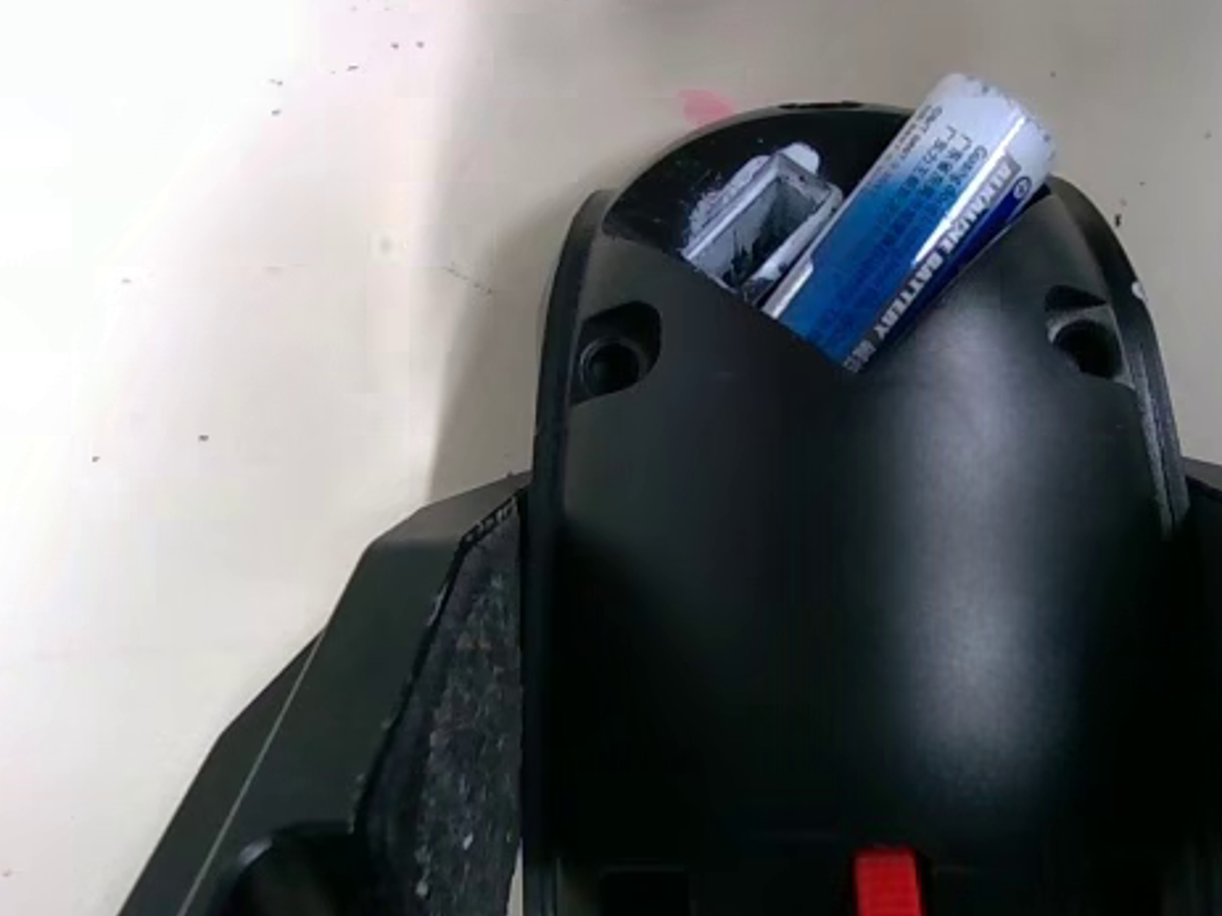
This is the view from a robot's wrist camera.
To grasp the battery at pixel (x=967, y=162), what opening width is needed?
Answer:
1.2 centimetres
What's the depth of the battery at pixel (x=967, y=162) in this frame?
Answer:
9.3 centimetres
